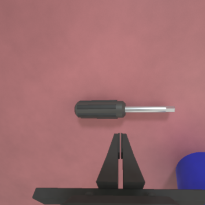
Does the ray from the fingers go within 2 cm of the screwdriver? Return a boolean. Answer: True
I'd like the distance from the camera to the screwdriver. Give it in cm. Answer: 15.3 cm.
